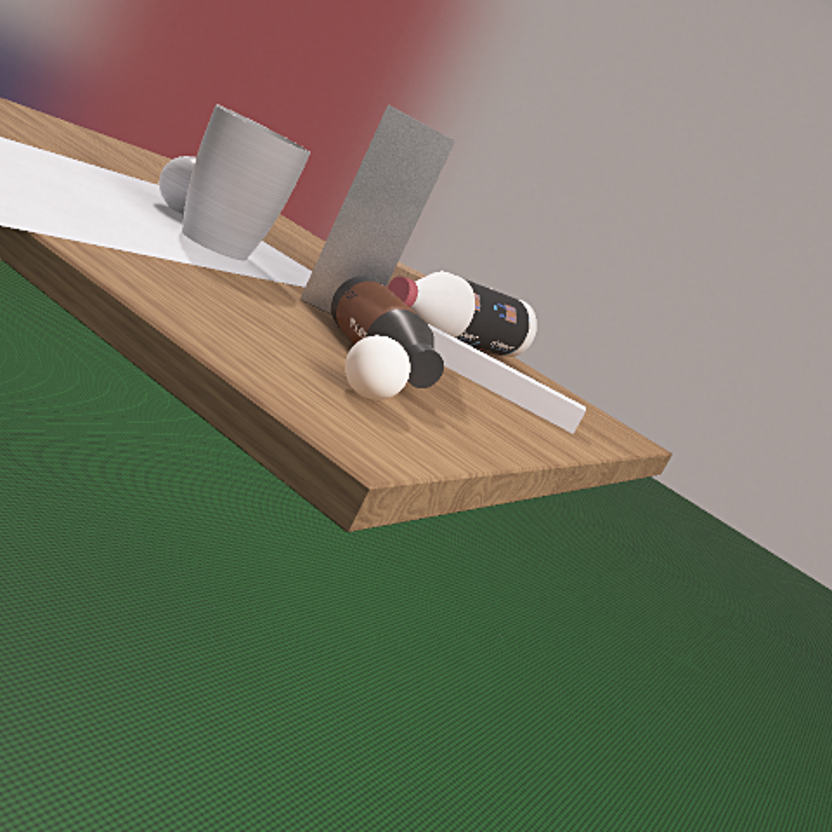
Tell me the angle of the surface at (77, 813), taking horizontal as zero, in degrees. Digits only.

0

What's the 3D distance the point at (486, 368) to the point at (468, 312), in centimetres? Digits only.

11.0

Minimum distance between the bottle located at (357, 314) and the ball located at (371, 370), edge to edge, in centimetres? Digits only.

1.8

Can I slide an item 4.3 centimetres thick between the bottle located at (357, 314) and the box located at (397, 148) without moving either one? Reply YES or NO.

NO

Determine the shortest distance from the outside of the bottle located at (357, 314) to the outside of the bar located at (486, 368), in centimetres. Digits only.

5.6

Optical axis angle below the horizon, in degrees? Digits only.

15

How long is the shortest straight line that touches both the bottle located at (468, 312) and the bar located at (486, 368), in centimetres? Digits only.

3.4

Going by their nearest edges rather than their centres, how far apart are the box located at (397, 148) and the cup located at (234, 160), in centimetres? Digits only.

4.7

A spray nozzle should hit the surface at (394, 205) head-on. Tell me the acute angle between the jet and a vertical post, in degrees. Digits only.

90

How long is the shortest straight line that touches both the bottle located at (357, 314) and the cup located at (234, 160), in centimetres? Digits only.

12.2

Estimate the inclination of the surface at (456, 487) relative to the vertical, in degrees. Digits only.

1

